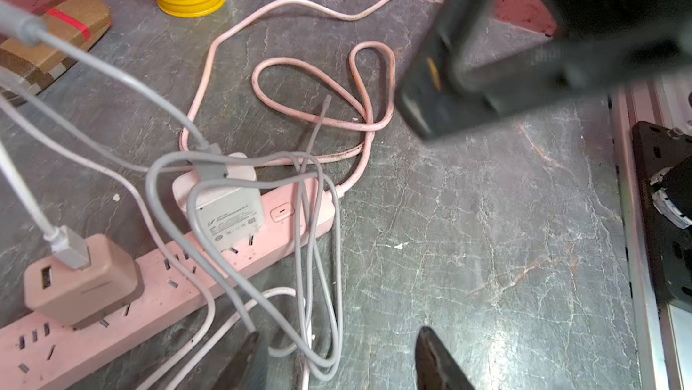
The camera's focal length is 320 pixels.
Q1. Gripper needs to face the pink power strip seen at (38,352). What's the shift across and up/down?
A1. Left 17.9cm, down 9.0cm.

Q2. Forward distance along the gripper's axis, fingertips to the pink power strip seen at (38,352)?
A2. About 5.8cm.

